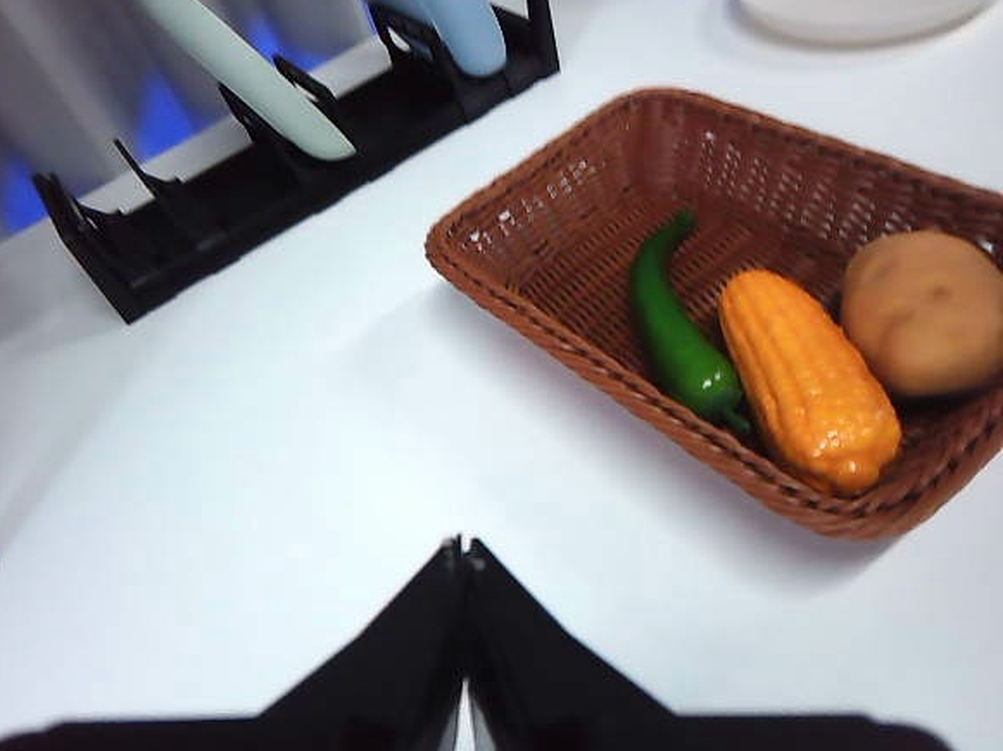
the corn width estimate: 1.9 inches.
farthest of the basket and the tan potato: The basket.
